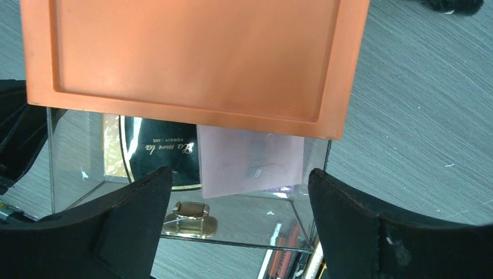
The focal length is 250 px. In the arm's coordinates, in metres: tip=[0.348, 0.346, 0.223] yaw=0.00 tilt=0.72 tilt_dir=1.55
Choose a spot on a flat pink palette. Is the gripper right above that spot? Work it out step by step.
Flat pink palette: at (251, 163)
Where the gripper would land: (238, 167)
Gap right in the picture ~ 0.008 m
Gap up in the picture ~ 0.003 m
Picture right, in the arm's axes = (cos(yaw), sin(yaw)) = (cos(0.00), sin(0.00)) = (1.000, 0.000)
Picture up, in the arm's axes = (-sin(yaw), cos(yaw)) = (0.000, 1.000)
Move = gap right * picture right + gap up * picture up = 0.008 * (1.000, 0.000) + 0.003 * (0.000, 1.000) = (0.008, 0.003) m
Target = tip + move = (0.348, 0.346) + (0.008, 0.003) = (0.356, 0.349) m
Distance to move = sqrt(0.008**2 + 0.003**2) = 0.009 m
Lined up (within 0.02 m)? 0.009 < 0.02, so yes
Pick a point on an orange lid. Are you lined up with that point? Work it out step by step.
Orange lid: at (186, 58)
Where the gripper would land: (238, 167)
Gap right in the picture ~ -0.026 m
Gap up in the picture ~ 0.063 m
Picture right, in the arm's axes = (cos(yaw), sin(yaw)) = (cos(0.00), sin(0.00)) = (1.000, 0.000)
Picture up, in the arm's axes = (-sin(yaw), cos(yaw)) = (0.000, 1.000)
Move = gap right * picture right + gap up * picture up = -0.026 * (1.000, 0.000) + 0.063 * (0.000, 1.000) = (-0.026, 0.063) m
Target = tip + move = (0.348, 0.346) + (-0.026, 0.063) = (0.322, 0.409) m
Distance to move = sqrt((-0.026)**2 + 0.063**2) = 0.068 m
Lined up (within 0.02 m)? 0.068 >= 0.02, so no
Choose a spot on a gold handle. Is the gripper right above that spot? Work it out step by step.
Gold handle: at (189, 218)
Where the gripper would land: (238, 167)
Gap right in the picture ~ -0.034 m
Gap up in the picture ~ -0.037 m
Picture right, in the arm's axes = (cos(yaw), sin(yaw)) = (cos(0.00), sin(0.00)) = (1.000, 0.000)
Picture up, in the arm's axes = (-sin(yaw), cos(yaw)) = (0.000, 1.000)
Move = gap right * picture right + gap up * picture up = -0.034 * (1.000, 0.000) + (-0.037) * (0.000, 1.000) = (-0.034, -0.037) m
Target = tip + move = (0.348, 0.346) + (-0.034, -0.037) = (0.314, 0.309) m
Distance to move = sqrt((-0.034)**2 + (-0.037)**2) = 0.050 m
Lined up (within 0.02 m)? 0.050 >= 0.02, so no
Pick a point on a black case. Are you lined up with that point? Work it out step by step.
Black case: at (154, 154)
Where the gripper would land: (238, 167)
Gap right in the picture ~ -0.056 m
Gap up in the picture ~ 0.008 m
Picture right, in the arm's axes = (cos(yaw), sin(yaw)) = (cos(0.00), sin(0.00)) = (1.000, 0.000)
Picture up, in the arm's axes = (-sin(yaw), cos(yaw)) = (0.000, 1.000)
Move = gap right * picture right + gap up * picture up = -0.056 * (1.000, 0.000) + 0.008 * (0.000, 1.000) = (-0.056, 0.008) m
Target = tip + move = (0.348, 0.346) + (-0.056, 0.008) = (0.292, 0.354) m
Distance to move = sqrt((-0.056)**2 + 0.008**2) = 0.057 m
Lined up (within 0.02 m)? 0.057 >= 0.02, so no
